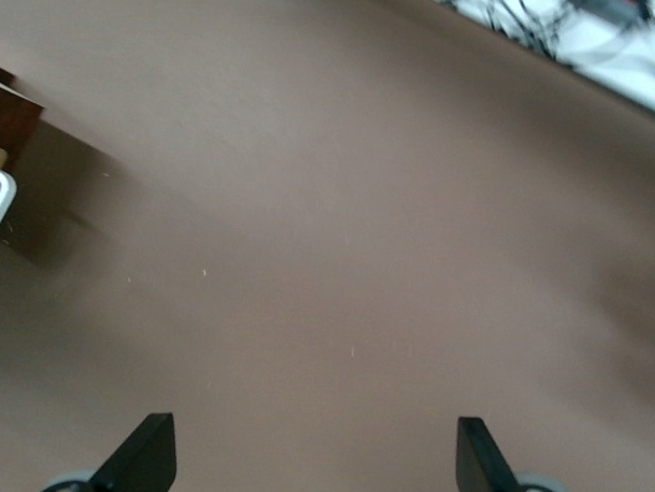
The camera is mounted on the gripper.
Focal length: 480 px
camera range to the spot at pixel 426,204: 24 in
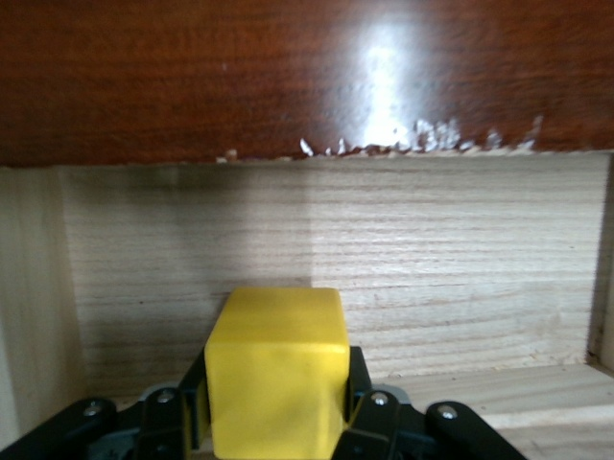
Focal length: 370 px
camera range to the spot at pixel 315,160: 7 in
